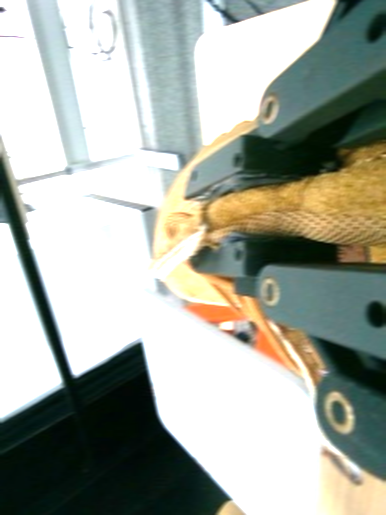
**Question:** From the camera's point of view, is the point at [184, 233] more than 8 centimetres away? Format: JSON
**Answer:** {"result": true}

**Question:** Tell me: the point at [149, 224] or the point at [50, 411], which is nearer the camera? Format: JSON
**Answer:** {"result": "point at [50, 411]"}

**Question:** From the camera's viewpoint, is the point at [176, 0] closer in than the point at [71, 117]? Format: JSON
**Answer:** {"result": true}

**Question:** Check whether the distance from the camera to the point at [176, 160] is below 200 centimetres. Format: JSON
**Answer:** {"result": true}

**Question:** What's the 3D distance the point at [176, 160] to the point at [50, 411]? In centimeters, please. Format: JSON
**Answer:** {"result_cm": 119}

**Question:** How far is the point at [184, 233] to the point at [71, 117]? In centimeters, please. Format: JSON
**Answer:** {"result_cm": 166}

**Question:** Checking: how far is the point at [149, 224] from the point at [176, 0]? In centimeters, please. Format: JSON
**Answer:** {"result_cm": 100}

